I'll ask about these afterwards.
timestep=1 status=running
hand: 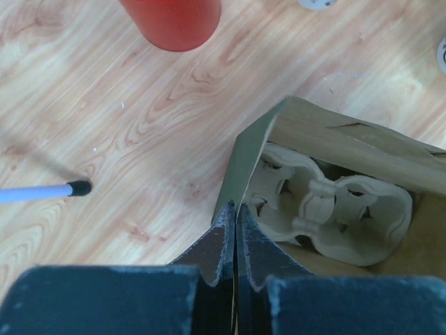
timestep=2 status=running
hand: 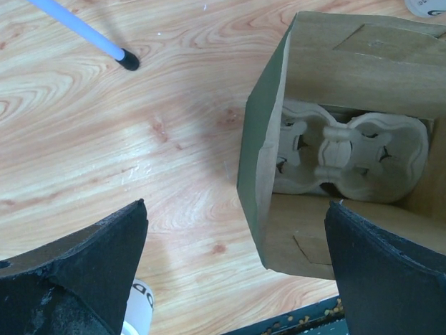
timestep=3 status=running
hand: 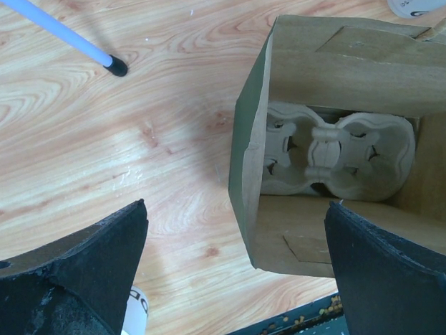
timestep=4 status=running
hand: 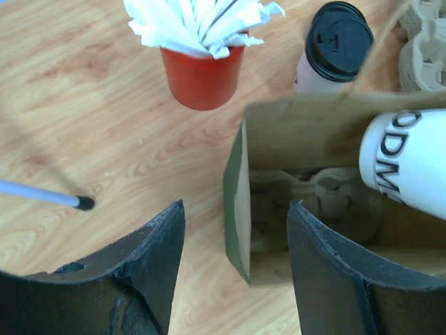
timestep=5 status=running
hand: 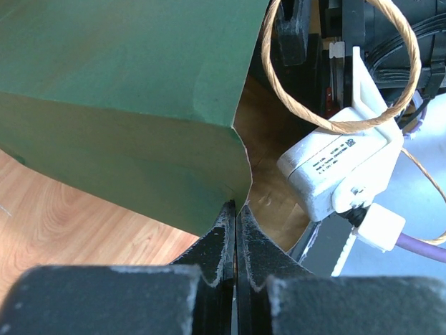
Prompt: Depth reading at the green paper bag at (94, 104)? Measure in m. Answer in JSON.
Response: {"answer_m": 0.126}

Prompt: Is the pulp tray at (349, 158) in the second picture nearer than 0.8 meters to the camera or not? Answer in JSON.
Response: {"answer": true}

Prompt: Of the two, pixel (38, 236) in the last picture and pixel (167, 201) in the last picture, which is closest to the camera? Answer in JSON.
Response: {"answer": "pixel (167, 201) in the last picture"}

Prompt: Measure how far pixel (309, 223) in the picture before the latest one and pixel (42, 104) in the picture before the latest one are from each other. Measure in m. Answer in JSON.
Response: {"answer_m": 0.468}

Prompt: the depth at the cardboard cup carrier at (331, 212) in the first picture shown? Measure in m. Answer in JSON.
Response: {"answer_m": 0.364}

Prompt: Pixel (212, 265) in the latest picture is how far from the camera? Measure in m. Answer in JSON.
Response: {"answer_m": 0.076}

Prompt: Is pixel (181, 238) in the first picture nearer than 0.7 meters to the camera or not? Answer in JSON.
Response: {"answer": true}

